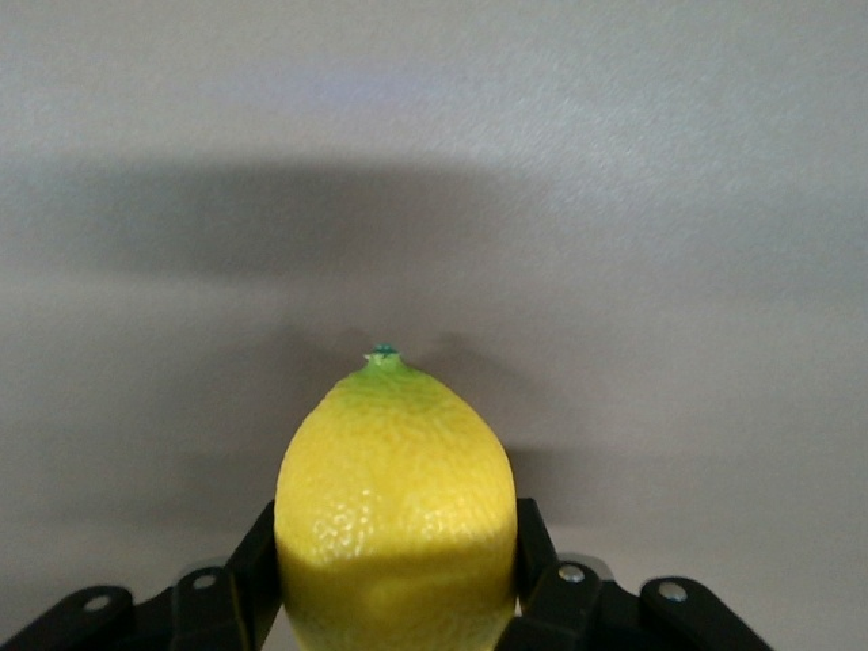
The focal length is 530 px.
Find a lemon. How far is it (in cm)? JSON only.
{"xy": [396, 495], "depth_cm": 10.8}
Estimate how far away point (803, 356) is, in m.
0.152
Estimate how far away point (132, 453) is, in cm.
16.2
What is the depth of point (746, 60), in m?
0.132
